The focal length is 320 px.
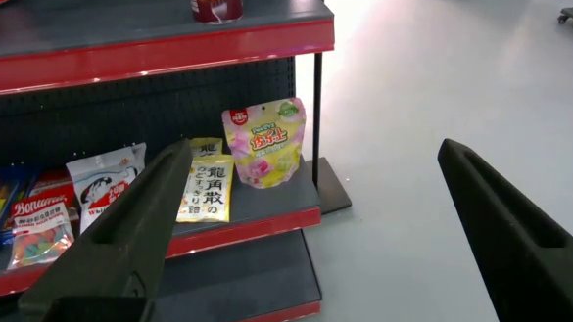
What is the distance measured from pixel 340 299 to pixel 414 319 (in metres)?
0.240

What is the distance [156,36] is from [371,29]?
230.4 cm

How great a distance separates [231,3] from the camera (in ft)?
1.276

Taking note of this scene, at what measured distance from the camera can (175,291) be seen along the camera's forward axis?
1.017 m

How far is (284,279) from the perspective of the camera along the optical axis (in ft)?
3.437

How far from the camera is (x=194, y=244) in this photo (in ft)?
2.258

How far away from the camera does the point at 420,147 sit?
157.4cm

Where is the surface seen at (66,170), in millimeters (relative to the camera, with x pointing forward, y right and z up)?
(822, -555, -25)

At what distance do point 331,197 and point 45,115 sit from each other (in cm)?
98.1

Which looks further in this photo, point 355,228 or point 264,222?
point 355,228

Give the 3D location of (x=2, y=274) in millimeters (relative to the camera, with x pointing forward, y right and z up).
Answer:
(630, -545, -218)

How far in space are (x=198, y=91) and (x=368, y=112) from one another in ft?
3.790

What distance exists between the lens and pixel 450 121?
1.718 metres

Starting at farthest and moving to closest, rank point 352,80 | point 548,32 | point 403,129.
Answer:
point 548,32
point 352,80
point 403,129

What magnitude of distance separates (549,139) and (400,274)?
1177 millimetres

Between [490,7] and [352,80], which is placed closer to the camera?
[352,80]

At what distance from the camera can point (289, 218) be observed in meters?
0.725

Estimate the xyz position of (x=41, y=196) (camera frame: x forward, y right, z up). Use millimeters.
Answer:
(706, -529, -76)

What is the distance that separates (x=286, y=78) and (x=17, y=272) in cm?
71.9

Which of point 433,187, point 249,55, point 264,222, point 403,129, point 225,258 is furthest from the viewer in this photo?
point 403,129

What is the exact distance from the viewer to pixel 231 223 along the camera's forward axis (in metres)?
0.696

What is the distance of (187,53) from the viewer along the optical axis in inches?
15.26

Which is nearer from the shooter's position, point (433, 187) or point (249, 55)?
point (249, 55)
